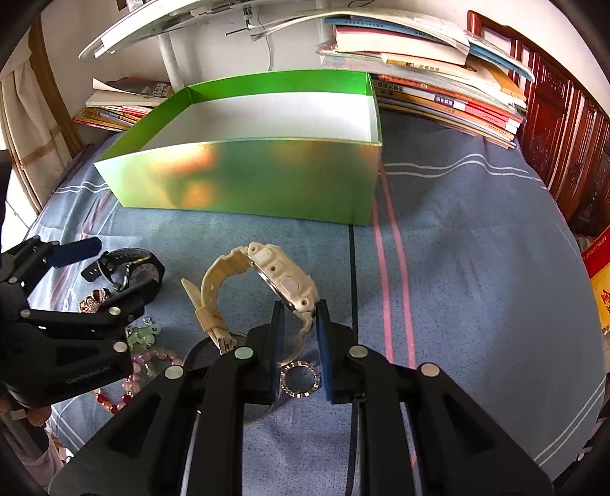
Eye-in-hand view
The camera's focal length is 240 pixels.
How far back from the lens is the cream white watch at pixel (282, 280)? 0.108 meters
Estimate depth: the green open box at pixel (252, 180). 0.157 meters
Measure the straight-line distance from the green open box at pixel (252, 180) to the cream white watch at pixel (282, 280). 0.083 meters
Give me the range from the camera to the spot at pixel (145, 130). 0.224 meters
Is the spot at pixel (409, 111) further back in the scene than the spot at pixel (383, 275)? yes
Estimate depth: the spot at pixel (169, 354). 0.127 meters
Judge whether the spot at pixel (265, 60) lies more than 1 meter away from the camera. no
